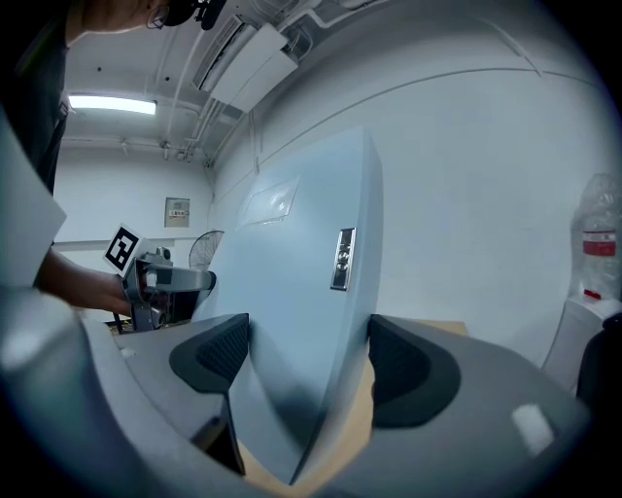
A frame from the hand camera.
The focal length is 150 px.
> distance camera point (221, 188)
About 2354 millimetres
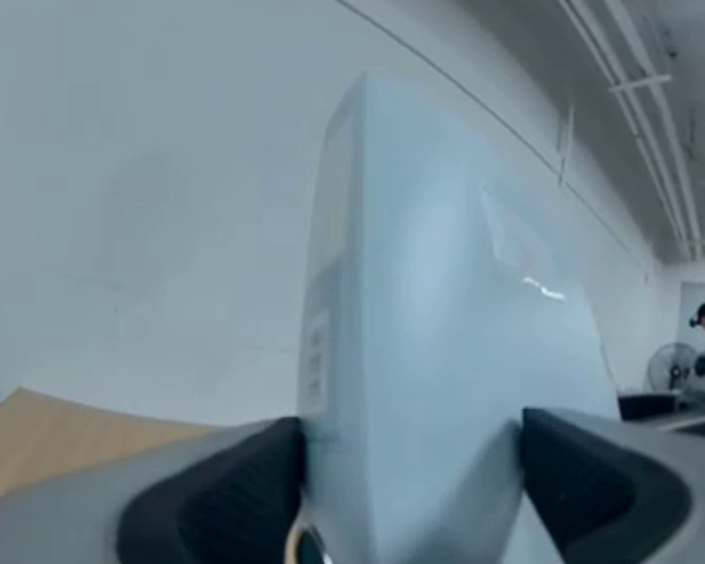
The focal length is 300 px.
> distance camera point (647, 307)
About 2361 millimetres
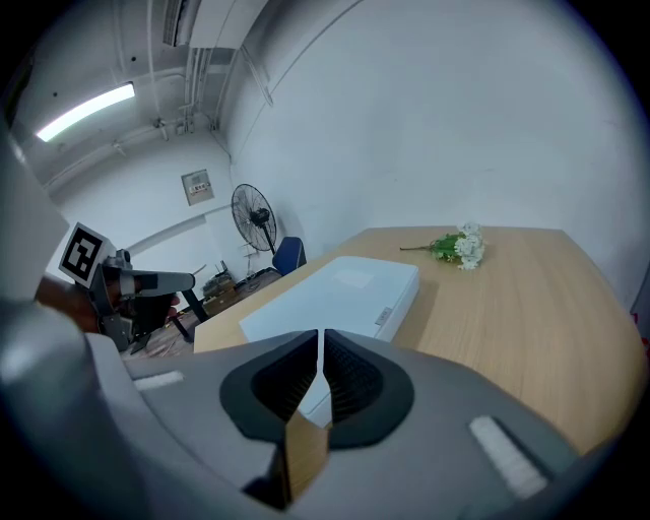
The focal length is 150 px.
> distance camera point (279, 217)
About 1757 millimetres
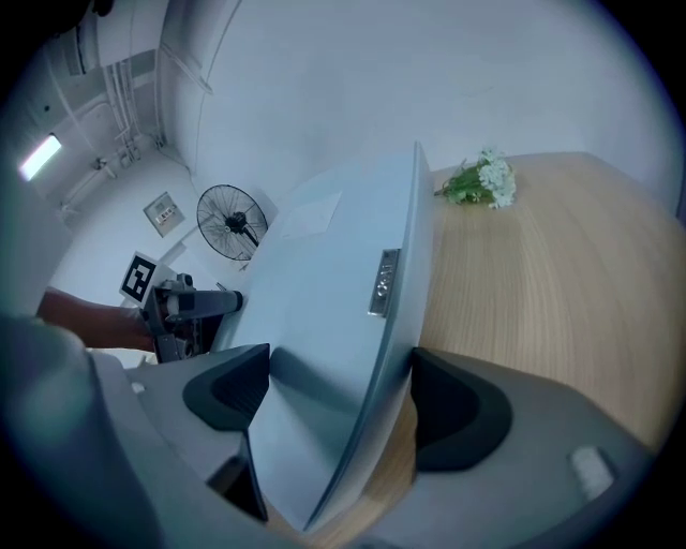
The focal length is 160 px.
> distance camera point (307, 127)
About 634 millimetres
